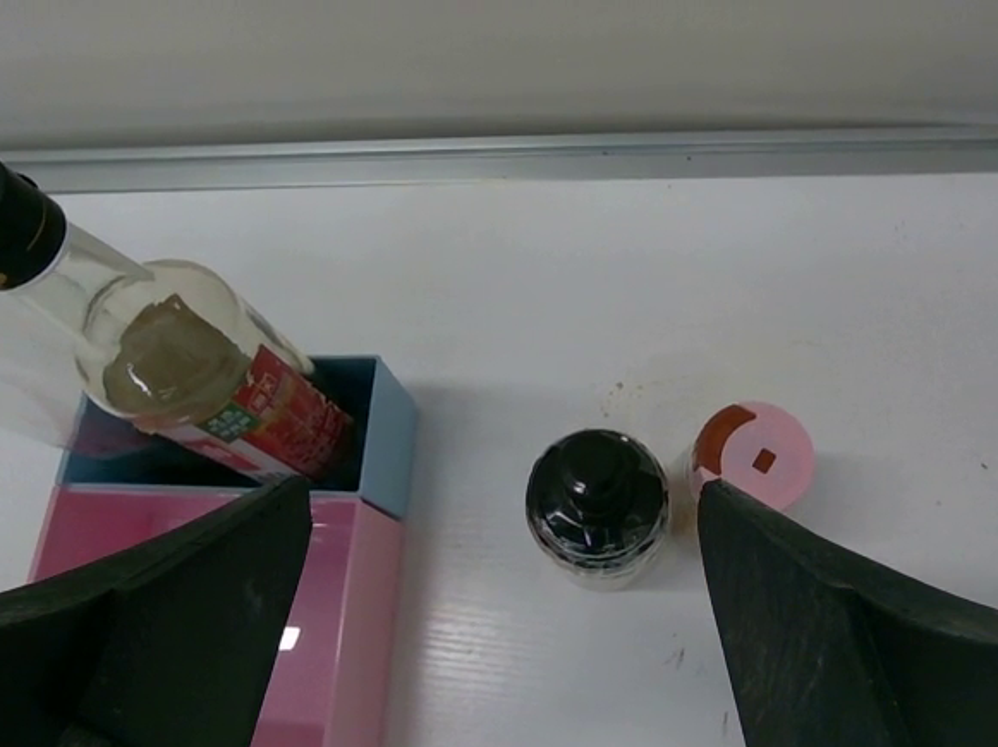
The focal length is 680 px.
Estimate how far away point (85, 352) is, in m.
0.225
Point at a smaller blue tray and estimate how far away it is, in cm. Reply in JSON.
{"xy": [390, 440], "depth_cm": 36.1}
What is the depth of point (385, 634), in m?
0.357
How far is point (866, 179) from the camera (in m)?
0.424
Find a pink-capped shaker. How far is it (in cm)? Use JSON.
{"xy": [754, 455], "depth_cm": 27.0}
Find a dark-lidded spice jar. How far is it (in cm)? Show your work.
Location: (598, 504)
Edge pixels: (526, 502), (669, 502)
Size in the image = 669 - 526 = 143 px
Actual size: about 5.7 cm
Distance = focal length * actual size / size in the image = 680 * 5.7 / 143 = 27.1 cm
